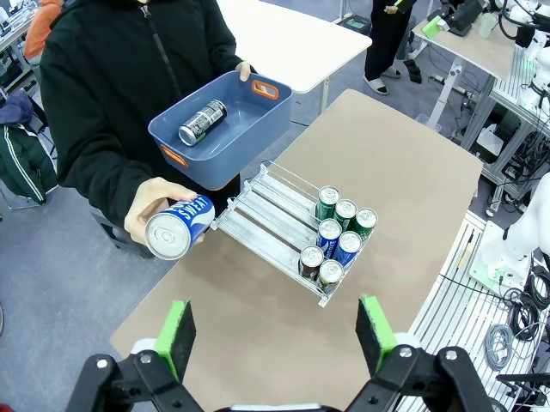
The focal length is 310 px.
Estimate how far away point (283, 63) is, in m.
1.229
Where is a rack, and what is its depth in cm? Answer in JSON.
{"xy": [270, 218], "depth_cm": 85.5}
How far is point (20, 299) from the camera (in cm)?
158.1
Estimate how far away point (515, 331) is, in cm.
75.0
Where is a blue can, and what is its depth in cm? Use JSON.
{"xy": [329, 227], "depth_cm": 68.5}
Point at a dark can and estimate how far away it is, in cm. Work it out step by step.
Location: (193, 130)
Edge pixels: (195, 114), (210, 131)
Size in pixels = √((210 - 195)² + (131 - 114)²) = 23 px
True size ≈ 5.0 cm
Distance = focal length × true size / size in pixels = 310 × 5.0 / 23 = 67.4 cm
